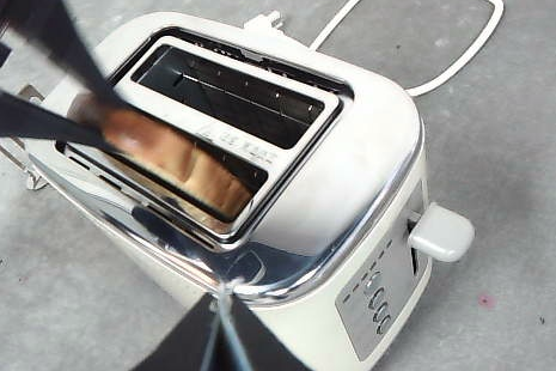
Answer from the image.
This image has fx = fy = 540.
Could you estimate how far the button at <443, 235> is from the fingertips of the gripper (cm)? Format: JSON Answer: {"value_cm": 19.0}
